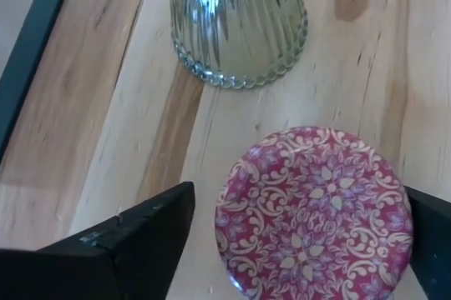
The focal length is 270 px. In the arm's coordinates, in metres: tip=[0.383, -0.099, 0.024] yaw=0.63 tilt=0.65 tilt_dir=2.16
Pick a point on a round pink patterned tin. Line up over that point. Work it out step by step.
Round pink patterned tin: at (313, 207)
Going straight down, the gripper lands at: (290, 200)
Error right in the image ≈ 0.005 m
Error up in the image ≈ -0.005 m
Image right, in the arm's axes = (cos(yaw), sin(yaw)) = (cos(0.63), sin(0.63)) = (0.808, 0.589)
Image up, in the arm's axes = (-sin(yaw), cos(yaw)) = (-0.589, 0.808)
Move = error right × image right + error up × image up = 0.005 × (0.808, 0.589) + (-0.005) × (-0.589, 0.808) = (0.007, -0.001) m
New position = tip + move = (0.383, -0.099) + (0.007, -0.001) = (0.390, -0.100) m
Distance to move = √(0.007² + (-0.001)²) = 0.007 m
Lined up already (within 0.02 m)? 0.007 < 0.02, so yes
